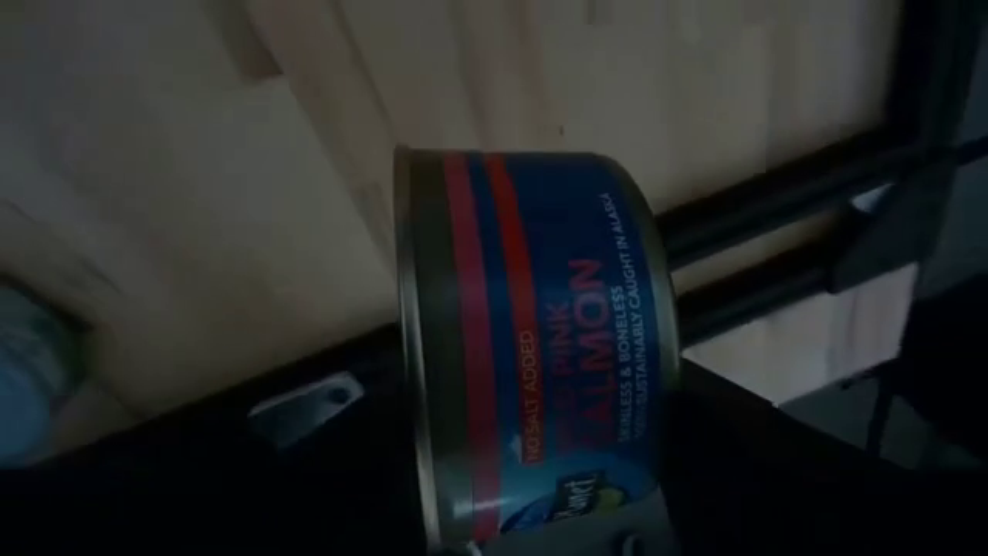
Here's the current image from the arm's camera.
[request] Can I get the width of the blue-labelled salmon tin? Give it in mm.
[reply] Around 43mm, I'd say.
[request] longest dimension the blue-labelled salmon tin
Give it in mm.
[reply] It's about 66mm long.
